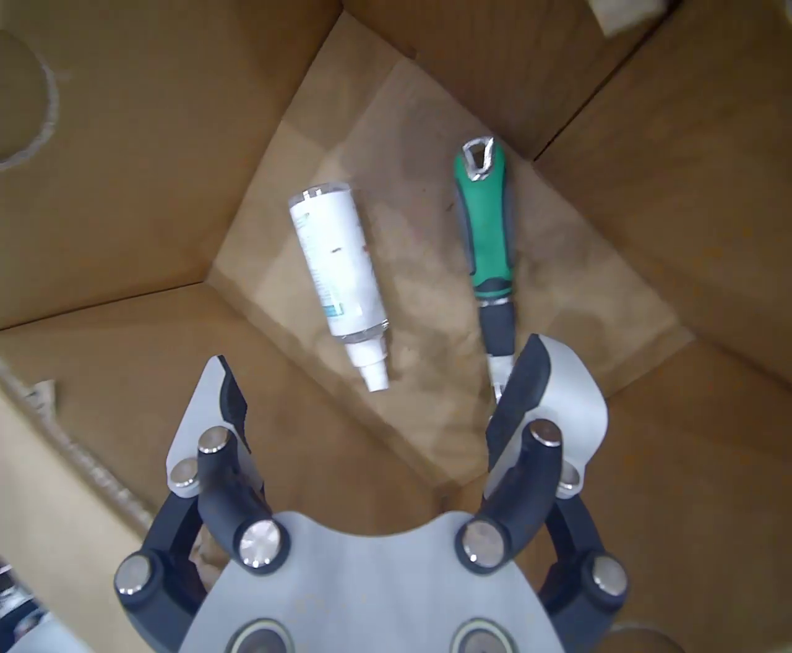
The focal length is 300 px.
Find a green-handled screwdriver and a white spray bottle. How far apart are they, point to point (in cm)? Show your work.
Green-handled screwdriver: at (486, 229), depth ≈ 16.3 cm
White spray bottle: at (337, 265), depth ≈ 17.9 cm
Difference in the image plane ≈ 8.7 cm
Depth difference = 17.9 - 16.3 = 1.6 cm
Distance = sqrt(difference in the image plane^2 + depth difference^2) = sqrt(8.7^2 + 1.6^2) = 8.8 cm
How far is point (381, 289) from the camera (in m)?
0.216
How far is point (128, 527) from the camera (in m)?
0.122
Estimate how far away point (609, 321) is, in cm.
18.4
